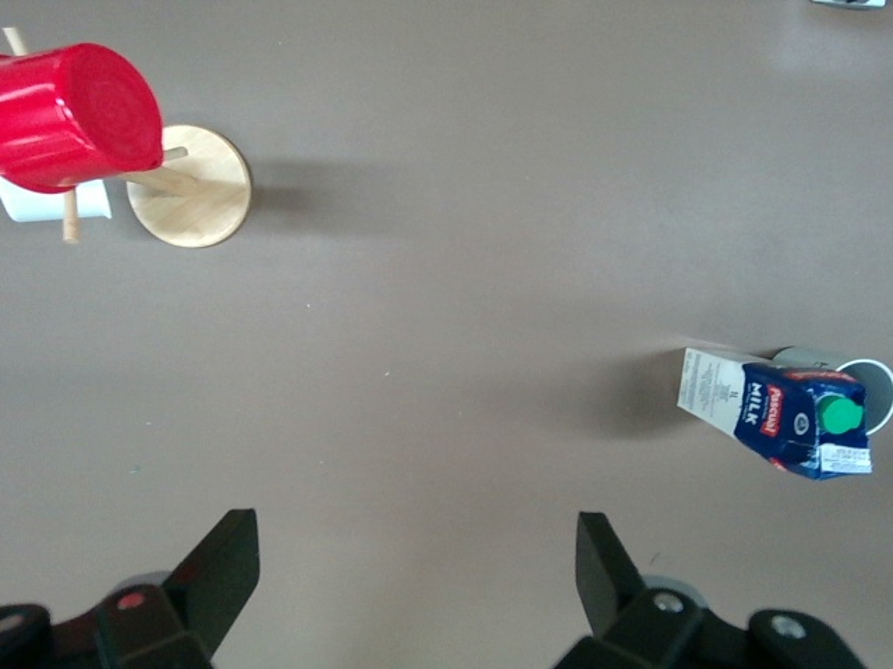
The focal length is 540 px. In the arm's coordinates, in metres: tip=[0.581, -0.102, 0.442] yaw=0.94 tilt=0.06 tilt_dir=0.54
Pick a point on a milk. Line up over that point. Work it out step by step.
Milk: pixel (775, 410)
Spot straight below the gripper: (420, 352)
Gap right in the image: about 0.312 m
Gap up in the image: about -0.041 m
Image right, in the arm's axes = (cos(yaw), sin(yaw)) = (cos(0.94), sin(0.94)) = (0.590, 0.808)
Image up, in the arm's axes = (-sin(yaw), cos(yaw)) = (-0.808, 0.590)
Move = gap right * image right + gap up * image up = 0.312 * (0.590, 0.808) + (-0.041) * (-0.808, 0.590) = (0.217, 0.228) m
New position = tip + move = (0.581, -0.102) + (0.217, 0.228) = (0.798, 0.126) m
Length of the move = sqrt(0.217^2 + 0.228^2) = 0.315 m
Lined up to begin with (within 0.02 m)? 0.315 >= 0.02, so no
